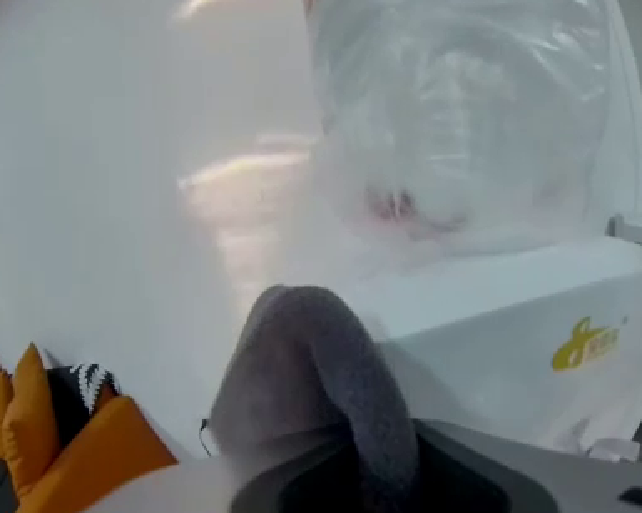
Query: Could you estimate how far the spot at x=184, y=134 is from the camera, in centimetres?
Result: It's about 55.3 cm away.
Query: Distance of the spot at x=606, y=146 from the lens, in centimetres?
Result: Around 40.4 cm.
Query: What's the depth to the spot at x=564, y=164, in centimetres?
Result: About 43.6 cm from the camera.
